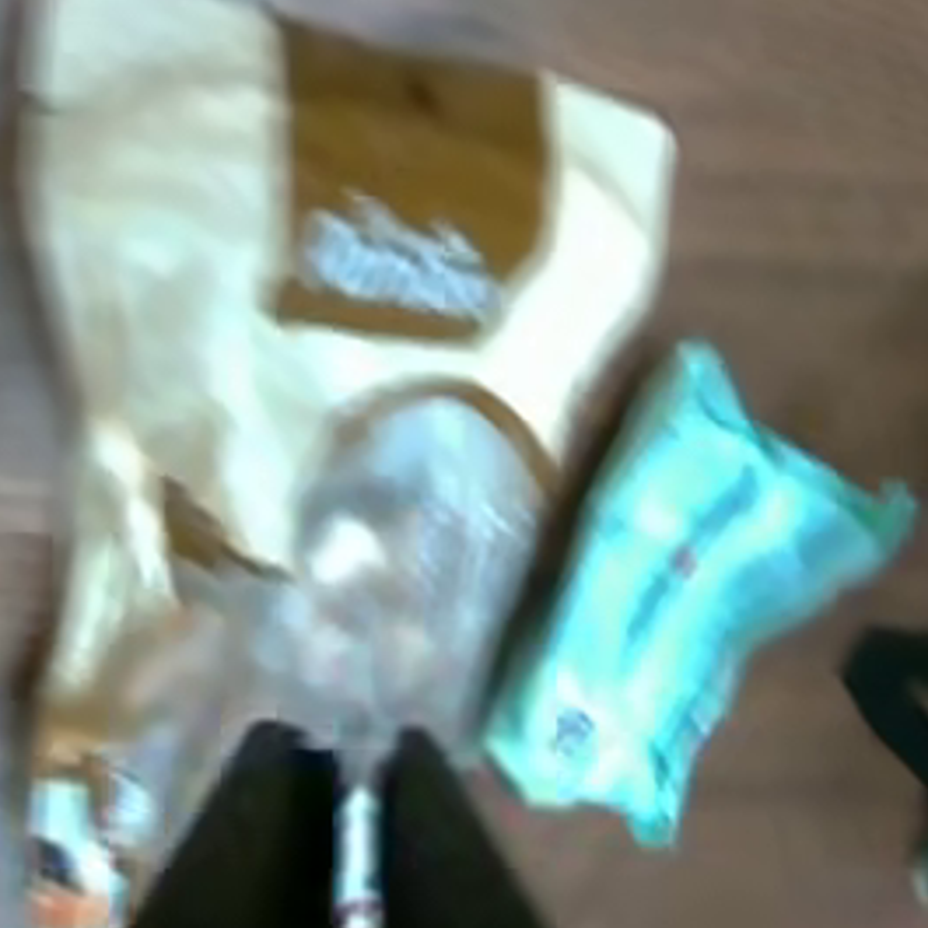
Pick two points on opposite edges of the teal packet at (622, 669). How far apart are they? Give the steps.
True size ~ 11.5 cm
Opposite edges: (527, 801), (787, 444)
Size in pixels = sqrt((787 - 527)**2 + (801 - 444)**2) = 442 px
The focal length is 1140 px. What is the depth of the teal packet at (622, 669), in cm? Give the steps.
Depth = focal length * true size / size in pixels = 1140 * 11.5 / 442 = 29.7 cm
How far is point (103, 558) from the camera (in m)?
0.242
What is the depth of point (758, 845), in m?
0.364
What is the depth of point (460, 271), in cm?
23.5
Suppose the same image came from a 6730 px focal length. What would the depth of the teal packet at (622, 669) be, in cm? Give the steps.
Depth = focal length * true size / size in pixels = 6730 * 11.5 / 442 = 175.1 cm
